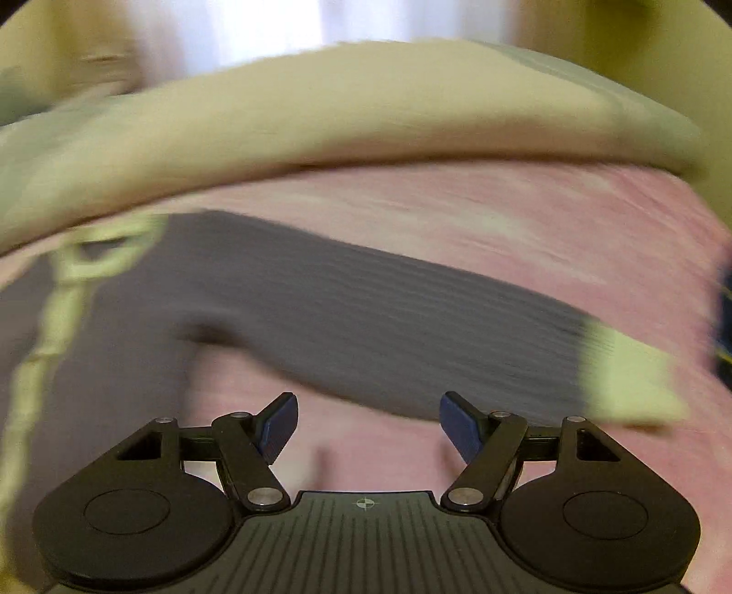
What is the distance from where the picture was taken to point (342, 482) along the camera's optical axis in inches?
7.12

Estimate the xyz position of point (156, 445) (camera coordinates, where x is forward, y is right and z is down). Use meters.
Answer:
(0.074, -0.058, 0.036)

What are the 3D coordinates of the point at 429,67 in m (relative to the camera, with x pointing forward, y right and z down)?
(0.461, 0.104, -0.418)

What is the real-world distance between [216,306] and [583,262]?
0.352m

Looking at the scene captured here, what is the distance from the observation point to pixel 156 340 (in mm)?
259

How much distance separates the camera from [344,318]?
0.260 metres

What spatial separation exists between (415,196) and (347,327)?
20.0cm

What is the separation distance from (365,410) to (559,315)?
6.70 inches

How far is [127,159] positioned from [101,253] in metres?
0.162

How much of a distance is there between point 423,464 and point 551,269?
0.215 m

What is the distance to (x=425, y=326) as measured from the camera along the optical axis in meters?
0.249

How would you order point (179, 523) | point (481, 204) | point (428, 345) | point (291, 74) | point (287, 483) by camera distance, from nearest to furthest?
point (179, 523) → point (287, 483) → point (428, 345) → point (481, 204) → point (291, 74)

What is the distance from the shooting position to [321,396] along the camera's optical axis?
0.219m

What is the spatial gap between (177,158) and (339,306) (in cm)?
35.6

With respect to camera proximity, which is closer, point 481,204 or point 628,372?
point 628,372

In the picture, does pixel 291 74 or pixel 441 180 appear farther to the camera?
pixel 291 74

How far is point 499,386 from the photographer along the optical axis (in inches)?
8.19

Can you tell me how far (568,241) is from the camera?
0.311 metres

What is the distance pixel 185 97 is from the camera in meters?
0.499

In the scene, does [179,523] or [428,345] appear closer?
[179,523]

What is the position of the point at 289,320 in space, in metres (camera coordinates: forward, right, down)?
(0.261, -0.062, 0.006)

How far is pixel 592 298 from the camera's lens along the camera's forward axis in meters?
0.259

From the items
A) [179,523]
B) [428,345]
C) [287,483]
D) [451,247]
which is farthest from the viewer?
[451,247]
